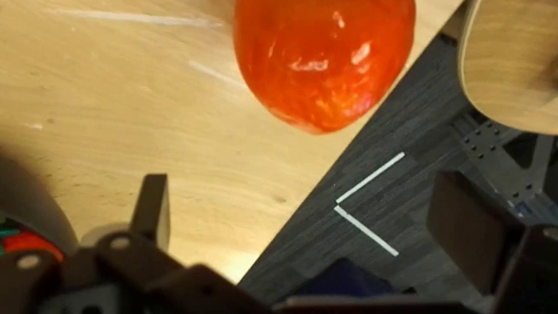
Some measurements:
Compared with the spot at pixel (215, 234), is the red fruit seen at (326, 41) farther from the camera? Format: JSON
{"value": false}
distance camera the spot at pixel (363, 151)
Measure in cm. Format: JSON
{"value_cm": 136.3}
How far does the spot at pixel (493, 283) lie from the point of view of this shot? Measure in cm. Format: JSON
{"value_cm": 13.1}
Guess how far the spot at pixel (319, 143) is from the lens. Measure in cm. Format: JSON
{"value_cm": 28.9}
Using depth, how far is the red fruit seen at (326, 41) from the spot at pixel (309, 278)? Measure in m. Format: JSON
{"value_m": 1.549}
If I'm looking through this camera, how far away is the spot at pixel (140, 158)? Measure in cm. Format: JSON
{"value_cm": 26.6}
